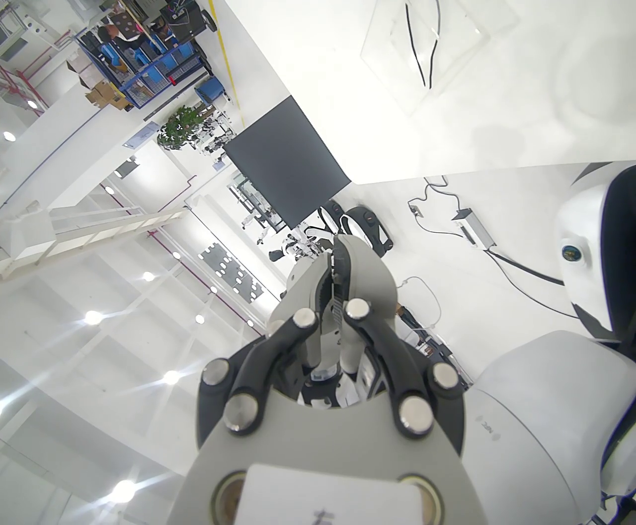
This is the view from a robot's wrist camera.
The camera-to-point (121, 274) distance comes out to 4.5 metres.
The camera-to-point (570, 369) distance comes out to 0.3 metres.
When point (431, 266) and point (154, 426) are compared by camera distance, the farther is point (154, 426).
